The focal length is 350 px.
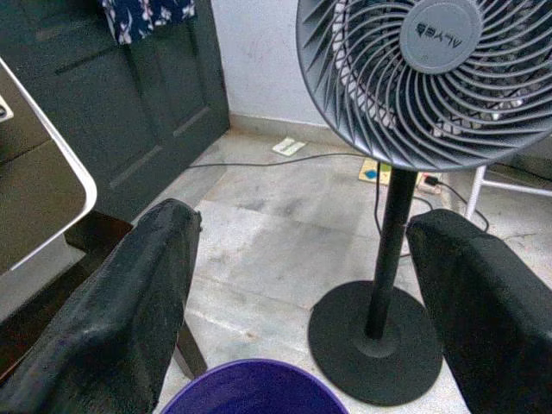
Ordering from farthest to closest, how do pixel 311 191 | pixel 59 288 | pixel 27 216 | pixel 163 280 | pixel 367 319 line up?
1. pixel 311 191
2. pixel 367 319
3. pixel 59 288
4. pixel 27 216
5. pixel 163 280

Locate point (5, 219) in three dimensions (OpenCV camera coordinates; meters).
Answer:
(-0.257, 0.015, 0.325)

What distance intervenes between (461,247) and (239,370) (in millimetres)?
465

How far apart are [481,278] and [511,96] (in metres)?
0.29

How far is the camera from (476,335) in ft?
0.23

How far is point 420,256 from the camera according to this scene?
0.10 meters

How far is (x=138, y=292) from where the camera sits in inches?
2.41

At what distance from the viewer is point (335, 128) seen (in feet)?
1.20

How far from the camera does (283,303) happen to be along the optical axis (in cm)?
87.7

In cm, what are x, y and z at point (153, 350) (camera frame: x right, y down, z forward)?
(-2.5, 2.9, 6.8)

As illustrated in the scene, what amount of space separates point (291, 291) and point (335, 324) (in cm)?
14.4

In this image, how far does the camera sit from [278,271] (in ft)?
3.10

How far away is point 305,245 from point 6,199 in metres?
0.76

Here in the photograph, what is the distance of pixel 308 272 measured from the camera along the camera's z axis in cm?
93.5

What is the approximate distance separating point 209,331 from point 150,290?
839 millimetres

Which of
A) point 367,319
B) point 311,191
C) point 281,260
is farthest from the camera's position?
point 311,191

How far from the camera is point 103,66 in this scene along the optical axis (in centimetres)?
91.8

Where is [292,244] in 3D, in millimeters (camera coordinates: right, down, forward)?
(41, 119, 1007)

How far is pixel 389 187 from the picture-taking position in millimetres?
534

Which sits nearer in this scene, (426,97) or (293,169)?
(426,97)

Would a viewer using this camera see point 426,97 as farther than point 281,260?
No

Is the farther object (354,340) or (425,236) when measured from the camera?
(354,340)
